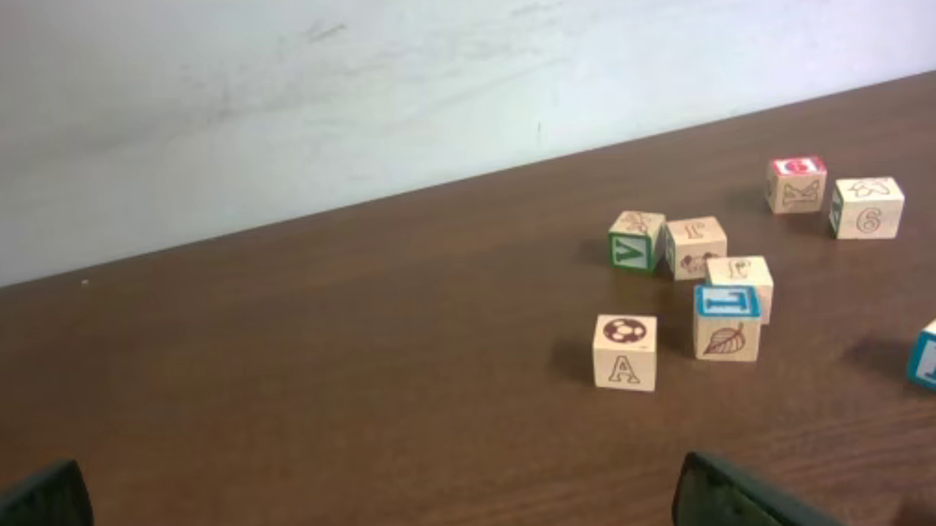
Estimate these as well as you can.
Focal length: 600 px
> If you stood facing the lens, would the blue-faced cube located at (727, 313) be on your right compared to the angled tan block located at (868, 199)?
Yes
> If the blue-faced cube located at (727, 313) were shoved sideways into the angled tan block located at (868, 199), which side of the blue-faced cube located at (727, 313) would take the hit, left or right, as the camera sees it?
Right
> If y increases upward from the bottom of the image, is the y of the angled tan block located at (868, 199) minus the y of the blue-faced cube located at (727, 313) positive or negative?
Positive
